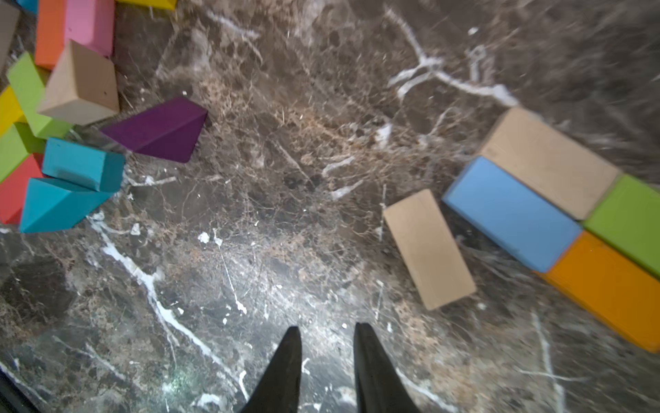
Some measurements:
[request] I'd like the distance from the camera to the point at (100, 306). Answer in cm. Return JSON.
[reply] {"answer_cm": 19.6}
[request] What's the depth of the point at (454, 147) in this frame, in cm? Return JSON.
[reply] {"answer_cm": 14.3}
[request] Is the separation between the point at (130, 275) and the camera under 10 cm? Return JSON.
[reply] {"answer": false}
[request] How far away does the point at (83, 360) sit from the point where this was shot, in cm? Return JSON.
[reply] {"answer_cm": 20.0}
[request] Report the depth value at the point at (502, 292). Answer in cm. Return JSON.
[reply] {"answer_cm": 13.8}
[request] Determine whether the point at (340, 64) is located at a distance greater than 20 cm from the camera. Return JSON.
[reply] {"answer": false}
